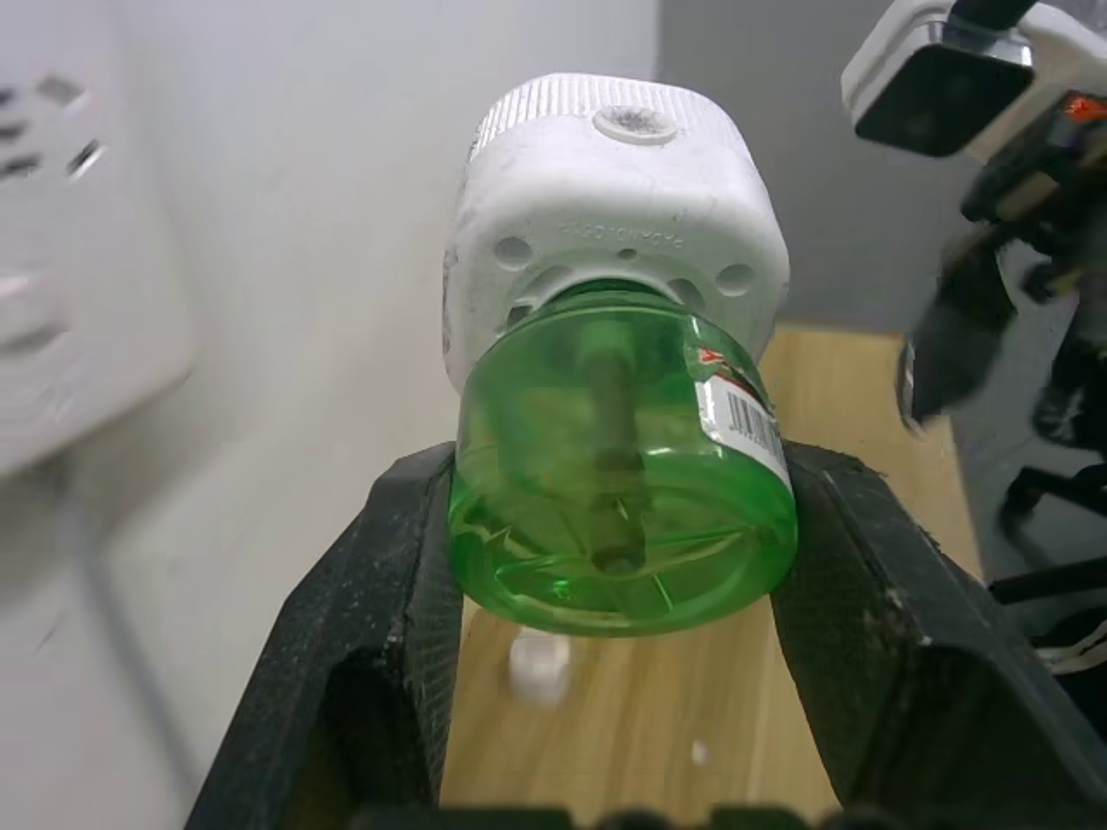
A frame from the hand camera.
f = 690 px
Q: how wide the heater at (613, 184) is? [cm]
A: 5.0
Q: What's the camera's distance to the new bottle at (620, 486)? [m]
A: 0.072
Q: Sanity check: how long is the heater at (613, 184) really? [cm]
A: 8.5
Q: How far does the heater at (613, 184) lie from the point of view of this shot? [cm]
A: 8.9
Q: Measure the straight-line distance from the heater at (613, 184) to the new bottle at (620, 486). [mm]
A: 41
